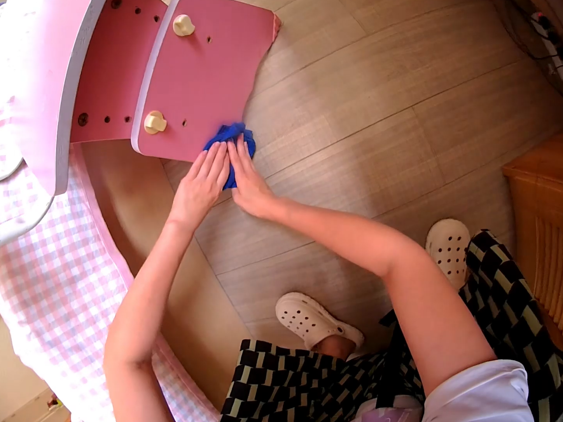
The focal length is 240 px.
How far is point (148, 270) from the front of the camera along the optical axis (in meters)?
0.297

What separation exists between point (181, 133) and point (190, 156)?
0.050 meters

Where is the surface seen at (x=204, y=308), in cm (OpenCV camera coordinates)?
(-19.1, 24.6, 54.5)

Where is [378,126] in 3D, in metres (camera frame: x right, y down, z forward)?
(0.186, -0.158, 0.412)

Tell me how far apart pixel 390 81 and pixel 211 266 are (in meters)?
0.616

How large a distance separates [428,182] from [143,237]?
23.65 inches

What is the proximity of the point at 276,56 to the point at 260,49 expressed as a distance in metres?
0.050

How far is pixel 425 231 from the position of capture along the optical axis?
0.433m

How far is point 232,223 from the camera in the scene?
1.880 feet

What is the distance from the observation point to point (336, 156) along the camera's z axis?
0.452m

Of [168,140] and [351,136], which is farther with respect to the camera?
[351,136]

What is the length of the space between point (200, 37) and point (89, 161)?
1.238 ft

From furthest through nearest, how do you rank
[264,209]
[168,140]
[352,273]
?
[352,273] → [264,209] → [168,140]

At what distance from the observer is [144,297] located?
10.83 inches

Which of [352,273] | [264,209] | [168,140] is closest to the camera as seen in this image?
[168,140]

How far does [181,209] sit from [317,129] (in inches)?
11.46

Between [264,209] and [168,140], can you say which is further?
[264,209]

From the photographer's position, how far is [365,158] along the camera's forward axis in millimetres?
435

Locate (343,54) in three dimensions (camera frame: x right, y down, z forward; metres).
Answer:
(0.125, -0.303, 0.385)

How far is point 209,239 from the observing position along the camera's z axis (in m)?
0.607

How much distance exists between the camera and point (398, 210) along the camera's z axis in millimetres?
441

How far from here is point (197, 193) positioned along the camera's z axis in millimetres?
362
